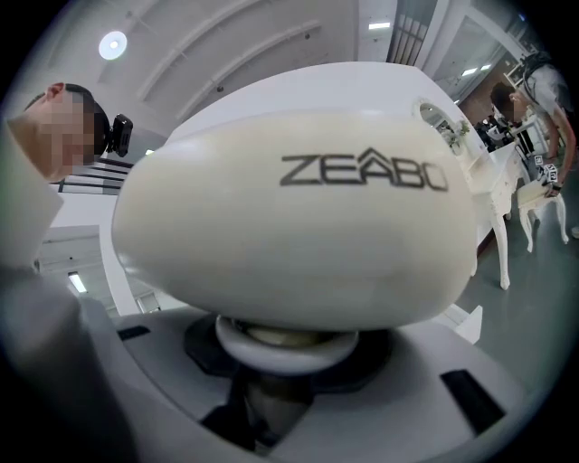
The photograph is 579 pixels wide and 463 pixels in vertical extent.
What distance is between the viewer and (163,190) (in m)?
0.05
